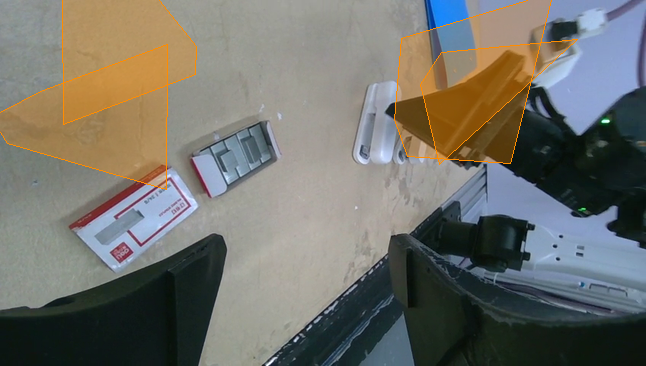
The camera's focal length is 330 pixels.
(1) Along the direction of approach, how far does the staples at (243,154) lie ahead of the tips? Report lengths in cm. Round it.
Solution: 13
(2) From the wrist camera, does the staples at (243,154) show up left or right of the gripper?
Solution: left
